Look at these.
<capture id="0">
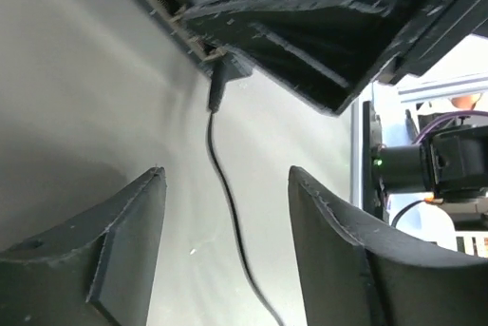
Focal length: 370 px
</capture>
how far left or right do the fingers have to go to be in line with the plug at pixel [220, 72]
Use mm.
Left by 3 millimetres
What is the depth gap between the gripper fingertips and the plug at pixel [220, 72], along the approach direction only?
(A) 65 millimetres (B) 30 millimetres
A
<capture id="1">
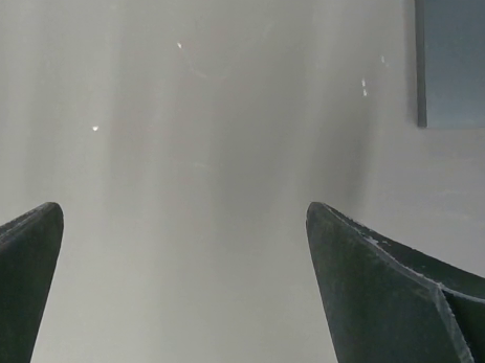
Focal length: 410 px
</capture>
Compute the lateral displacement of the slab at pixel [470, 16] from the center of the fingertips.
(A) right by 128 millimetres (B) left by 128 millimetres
A
